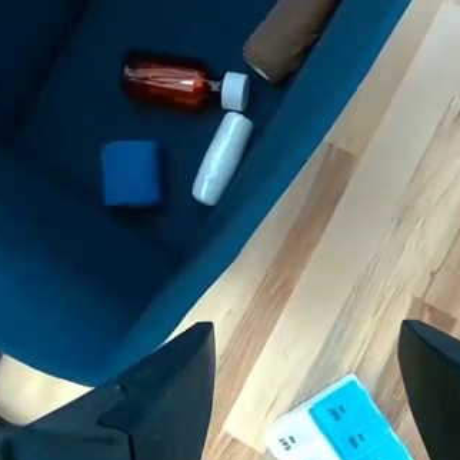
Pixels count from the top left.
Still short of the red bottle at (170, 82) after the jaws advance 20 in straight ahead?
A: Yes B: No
B: No
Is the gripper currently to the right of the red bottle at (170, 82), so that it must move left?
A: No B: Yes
B: Yes
